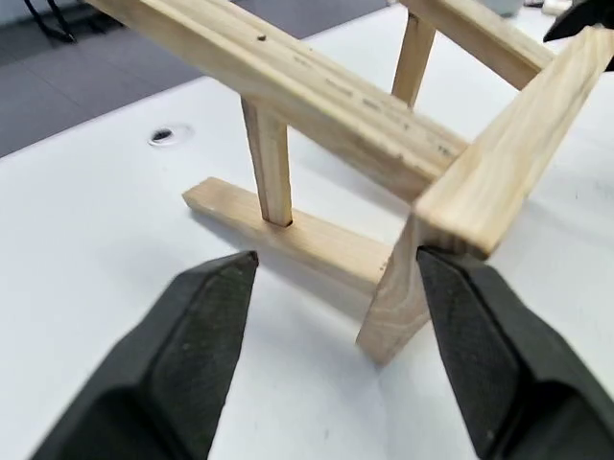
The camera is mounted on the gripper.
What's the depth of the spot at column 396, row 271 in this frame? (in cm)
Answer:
roughly 11.0 centimeters
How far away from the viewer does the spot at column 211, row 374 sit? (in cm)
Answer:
roughly 6.9 centimeters
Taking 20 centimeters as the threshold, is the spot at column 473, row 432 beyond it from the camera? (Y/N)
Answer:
N
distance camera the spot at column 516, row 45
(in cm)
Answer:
roughly 21.7 centimeters
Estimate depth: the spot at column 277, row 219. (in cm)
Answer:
roughly 24.9 centimeters
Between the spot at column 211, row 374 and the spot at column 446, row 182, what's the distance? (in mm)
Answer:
roughly 86 millimeters
